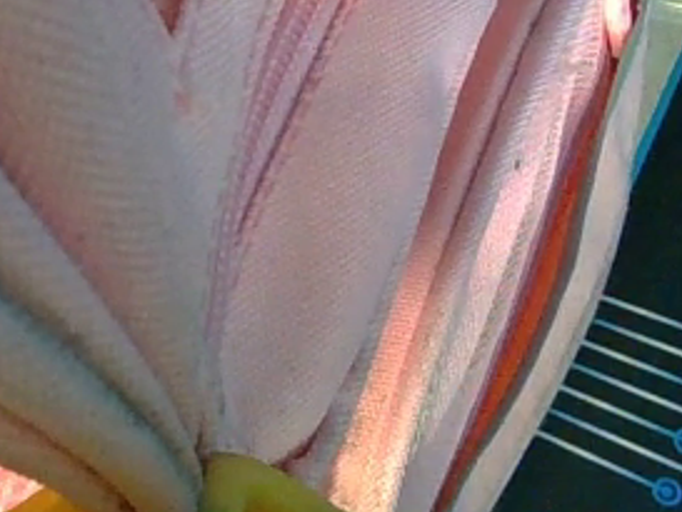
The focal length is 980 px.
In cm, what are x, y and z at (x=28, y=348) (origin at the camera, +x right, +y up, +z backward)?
(-2.2, -0.7, -6.8)

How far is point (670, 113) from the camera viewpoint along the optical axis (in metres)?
0.803

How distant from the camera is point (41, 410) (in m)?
0.068

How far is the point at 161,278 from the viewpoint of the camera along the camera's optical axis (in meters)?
0.083

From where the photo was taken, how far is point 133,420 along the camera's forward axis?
7.5 centimetres

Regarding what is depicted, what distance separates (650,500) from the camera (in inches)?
28.09

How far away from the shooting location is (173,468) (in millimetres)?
77

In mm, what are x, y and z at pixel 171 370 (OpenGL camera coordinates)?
(-15, -10, -85)

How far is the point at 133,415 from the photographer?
0.075 m

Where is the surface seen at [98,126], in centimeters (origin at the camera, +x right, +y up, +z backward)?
(-1.9, 1.0, -7.4)

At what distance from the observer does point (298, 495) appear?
84 millimetres

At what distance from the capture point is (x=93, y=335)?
0.235 feet
